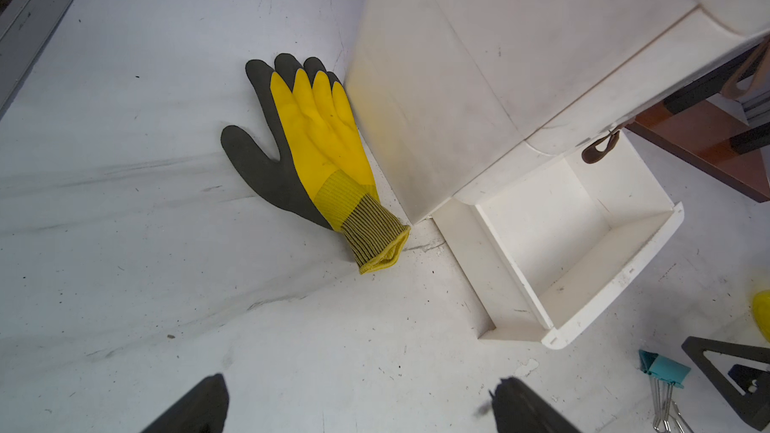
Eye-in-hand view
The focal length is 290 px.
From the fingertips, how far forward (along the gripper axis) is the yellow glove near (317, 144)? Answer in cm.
The yellow glove near (317, 144): 22.2 cm.

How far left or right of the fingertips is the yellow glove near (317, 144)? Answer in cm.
4.7 cm left or so.

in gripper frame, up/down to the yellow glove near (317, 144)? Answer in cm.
The yellow glove near (317, 144) is 3.3 cm up.

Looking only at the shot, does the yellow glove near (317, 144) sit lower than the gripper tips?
No.

